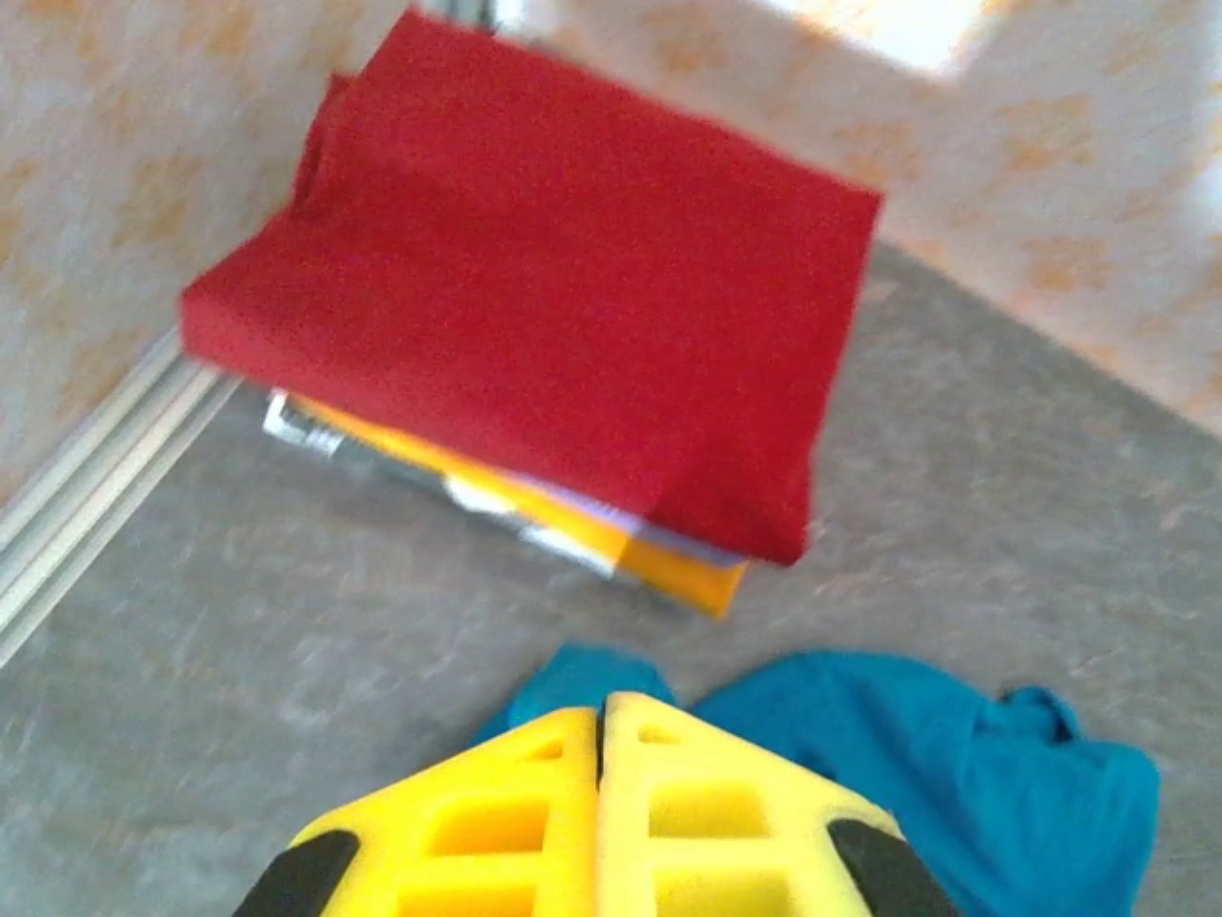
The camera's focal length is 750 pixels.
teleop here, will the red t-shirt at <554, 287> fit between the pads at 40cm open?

Yes

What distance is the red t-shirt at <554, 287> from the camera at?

About 308mm

